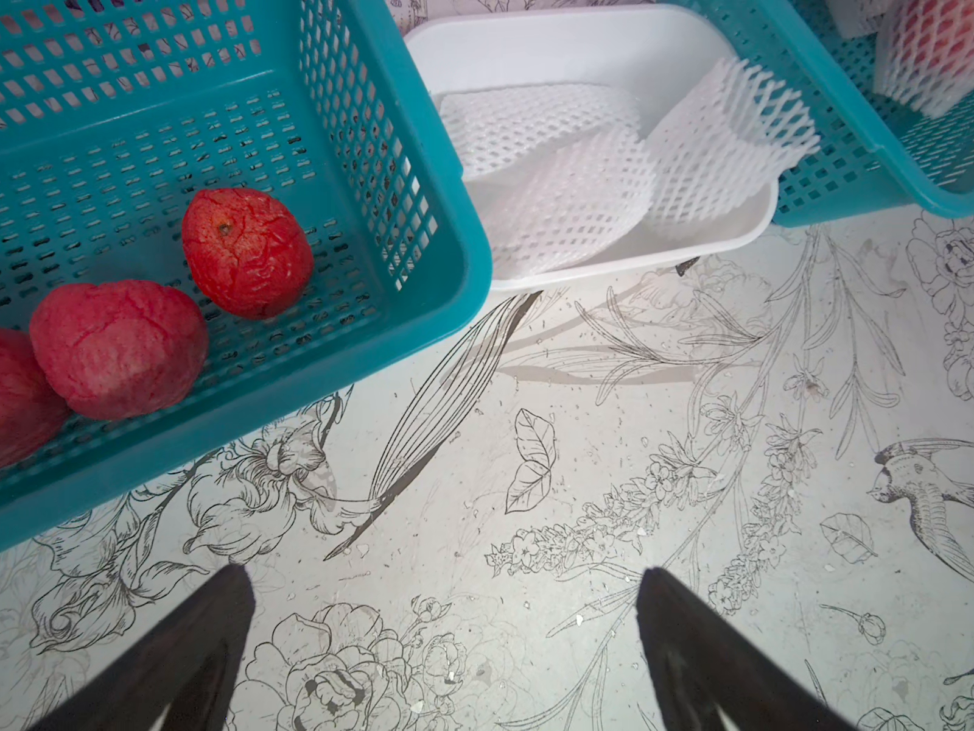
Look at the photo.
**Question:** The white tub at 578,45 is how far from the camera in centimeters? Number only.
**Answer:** 29.0

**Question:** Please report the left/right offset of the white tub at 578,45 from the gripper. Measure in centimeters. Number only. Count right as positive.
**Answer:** +9.4

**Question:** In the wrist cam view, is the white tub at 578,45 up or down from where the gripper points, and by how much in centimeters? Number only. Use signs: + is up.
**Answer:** +14.3

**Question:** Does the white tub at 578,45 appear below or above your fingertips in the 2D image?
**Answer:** above

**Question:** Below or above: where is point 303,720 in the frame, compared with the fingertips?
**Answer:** below

